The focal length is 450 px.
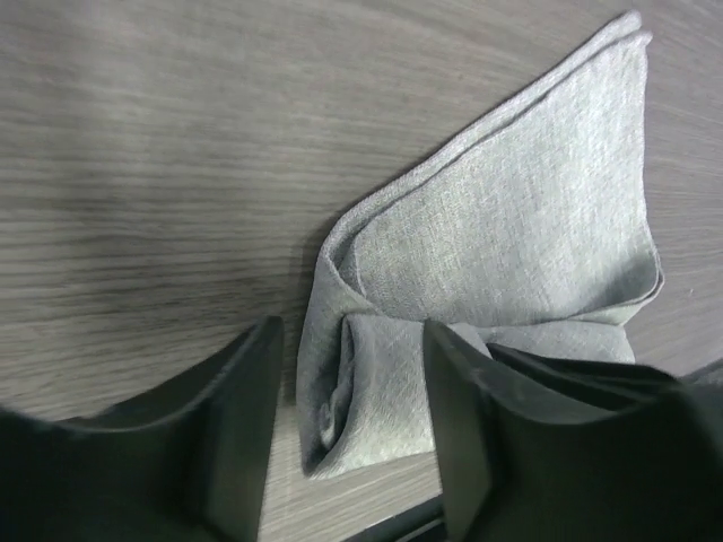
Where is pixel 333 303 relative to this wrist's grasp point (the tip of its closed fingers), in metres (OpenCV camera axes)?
(-0.007, -0.008, 0.009)

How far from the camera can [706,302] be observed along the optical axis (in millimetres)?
413

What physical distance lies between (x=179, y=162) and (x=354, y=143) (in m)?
0.058

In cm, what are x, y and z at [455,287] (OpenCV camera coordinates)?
(4.3, 0.6, 20.3)

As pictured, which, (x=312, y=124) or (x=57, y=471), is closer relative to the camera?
(x=57, y=471)

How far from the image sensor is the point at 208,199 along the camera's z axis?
13.0 centimetres

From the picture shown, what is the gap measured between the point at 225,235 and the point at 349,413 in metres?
0.071

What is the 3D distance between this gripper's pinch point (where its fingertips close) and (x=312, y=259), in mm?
28

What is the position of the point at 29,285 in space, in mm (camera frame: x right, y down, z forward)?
(-84, 3, 111)

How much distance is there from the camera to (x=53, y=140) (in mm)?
106

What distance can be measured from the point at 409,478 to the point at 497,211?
141mm

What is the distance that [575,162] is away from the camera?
0.227 metres

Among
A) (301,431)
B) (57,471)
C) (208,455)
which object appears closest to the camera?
(57,471)

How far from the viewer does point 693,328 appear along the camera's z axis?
41.2cm

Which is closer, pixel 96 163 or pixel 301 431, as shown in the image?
pixel 96 163

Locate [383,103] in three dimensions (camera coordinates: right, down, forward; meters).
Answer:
(0.007, -0.059, 0.154)

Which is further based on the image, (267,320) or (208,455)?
(267,320)

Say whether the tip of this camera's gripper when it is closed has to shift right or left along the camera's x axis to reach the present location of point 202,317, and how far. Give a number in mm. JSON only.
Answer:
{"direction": "left", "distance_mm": 47}

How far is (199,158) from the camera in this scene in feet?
0.411

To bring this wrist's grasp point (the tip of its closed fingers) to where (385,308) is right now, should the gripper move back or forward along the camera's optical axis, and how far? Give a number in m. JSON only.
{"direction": "forward", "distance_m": 0.033}

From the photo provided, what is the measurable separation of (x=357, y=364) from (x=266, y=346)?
4.4 centimetres

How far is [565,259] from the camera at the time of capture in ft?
0.816

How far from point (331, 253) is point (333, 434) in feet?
0.205

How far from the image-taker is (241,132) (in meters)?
0.130

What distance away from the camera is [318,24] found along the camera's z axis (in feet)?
0.436

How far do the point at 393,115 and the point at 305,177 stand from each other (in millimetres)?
41

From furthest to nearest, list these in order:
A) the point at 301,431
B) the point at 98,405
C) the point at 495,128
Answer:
the point at 495,128, the point at 301,431, the point at 98,405
